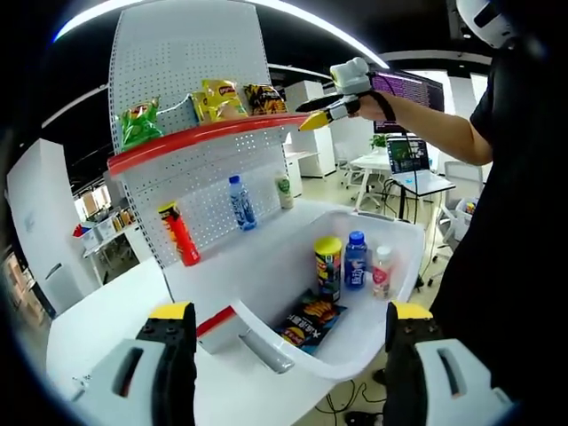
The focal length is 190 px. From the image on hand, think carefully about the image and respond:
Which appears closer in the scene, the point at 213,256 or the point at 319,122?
the point at 319,122

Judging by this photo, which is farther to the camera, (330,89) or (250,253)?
(330,89)

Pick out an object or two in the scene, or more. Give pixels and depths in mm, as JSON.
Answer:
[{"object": "basket", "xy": [390, 232], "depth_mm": 452}]

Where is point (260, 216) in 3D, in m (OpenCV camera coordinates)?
(-0.127, 0.005, 0.797)

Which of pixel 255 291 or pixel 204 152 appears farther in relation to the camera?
pixel 204 152

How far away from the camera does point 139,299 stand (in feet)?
1.989

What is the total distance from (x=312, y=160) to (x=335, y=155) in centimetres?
81.6

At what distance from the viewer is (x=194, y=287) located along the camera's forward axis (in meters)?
0.440

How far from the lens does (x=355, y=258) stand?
471 millimetres

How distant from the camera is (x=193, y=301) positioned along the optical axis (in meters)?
0.391

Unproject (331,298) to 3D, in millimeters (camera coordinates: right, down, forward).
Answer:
(122, 244, 504)

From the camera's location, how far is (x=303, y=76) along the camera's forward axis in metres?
3.781

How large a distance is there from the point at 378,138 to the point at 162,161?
294.2 cm

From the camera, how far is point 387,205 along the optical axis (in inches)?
100.00

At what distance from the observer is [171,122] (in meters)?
0.491

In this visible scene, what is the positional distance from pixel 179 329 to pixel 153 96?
28.29 inches

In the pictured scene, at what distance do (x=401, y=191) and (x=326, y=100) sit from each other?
0.972 meters

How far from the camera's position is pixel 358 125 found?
4237 millimetres
